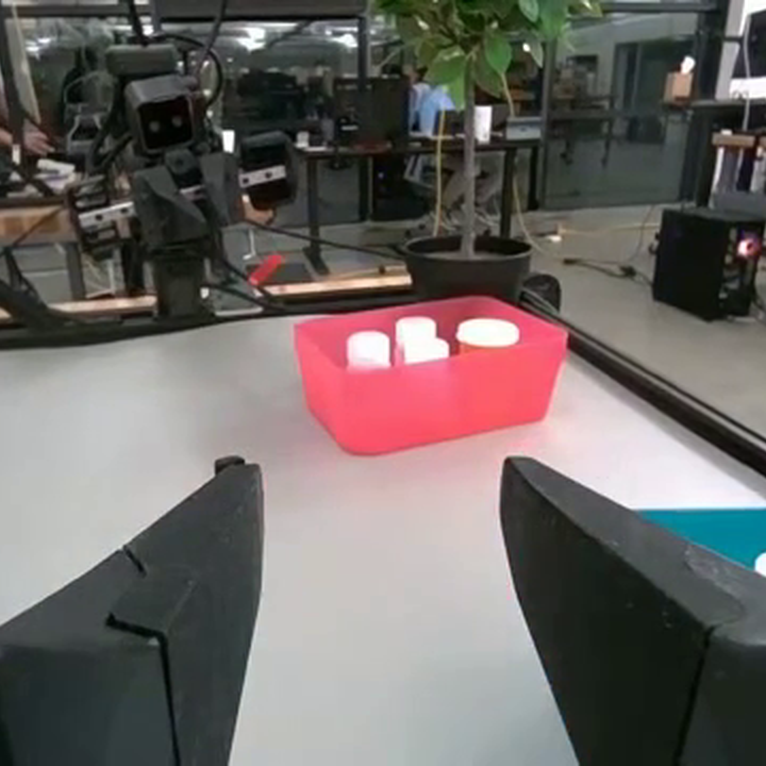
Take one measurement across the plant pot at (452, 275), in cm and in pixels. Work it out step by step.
True size: about 10.7 cm
Edges: (406, 265), (527, 271)
Apparent size = sqrt((527 - 406)^2 + (271 - 265)^2) = 121 px
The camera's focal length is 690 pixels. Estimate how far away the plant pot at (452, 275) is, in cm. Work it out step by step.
Depth = focal length * true size / apparent size = 690 * 10.7 / 121 = 61.0 cm
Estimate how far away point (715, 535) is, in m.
0.285
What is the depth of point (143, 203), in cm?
53.4
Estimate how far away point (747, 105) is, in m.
3.504
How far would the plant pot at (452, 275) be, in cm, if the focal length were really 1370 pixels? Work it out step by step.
Depth = focal length * true size / apparent size = 1370 * 10.7 / 121 = 121.1 cm
